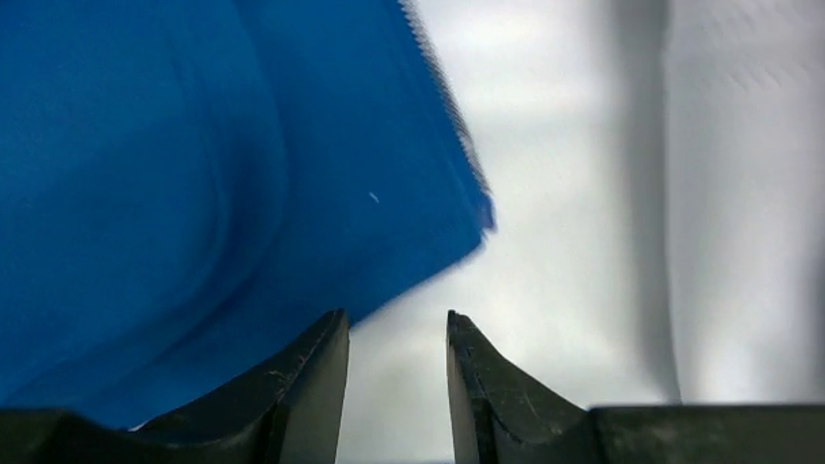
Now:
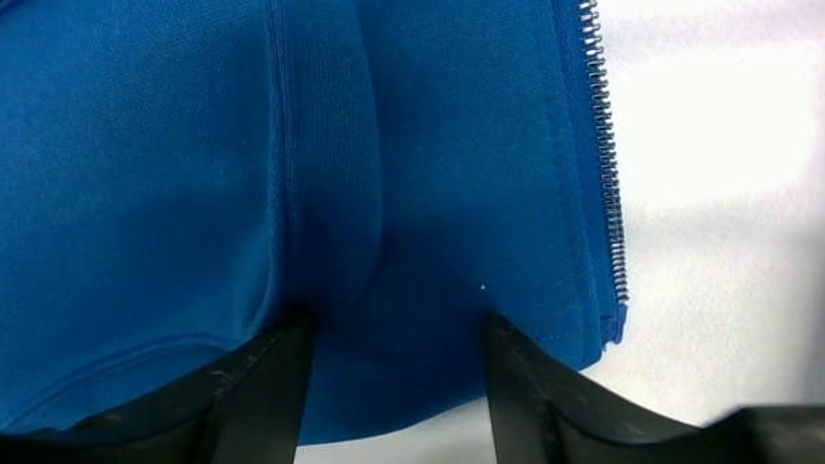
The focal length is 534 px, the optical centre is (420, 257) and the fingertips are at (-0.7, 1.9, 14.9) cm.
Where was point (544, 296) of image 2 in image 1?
[425, 196]
